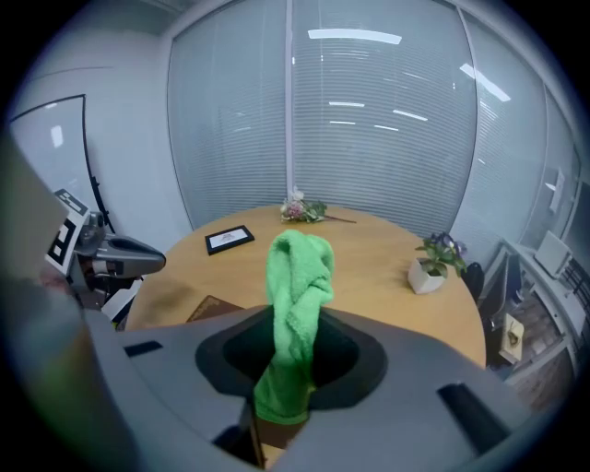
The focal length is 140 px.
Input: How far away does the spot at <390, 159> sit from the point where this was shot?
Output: 0.591 m.
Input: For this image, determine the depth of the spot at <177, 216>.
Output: 1.156 m.
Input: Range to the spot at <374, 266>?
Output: 0.345 m.
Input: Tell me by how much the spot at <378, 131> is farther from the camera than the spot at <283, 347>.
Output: 0.454 m.
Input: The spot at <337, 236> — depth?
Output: 0.480 m.
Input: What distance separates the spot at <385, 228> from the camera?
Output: 0.543 m.
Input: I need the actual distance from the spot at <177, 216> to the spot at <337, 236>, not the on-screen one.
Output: 1.532 m.
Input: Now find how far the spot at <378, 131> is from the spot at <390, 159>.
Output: 0.159 m.
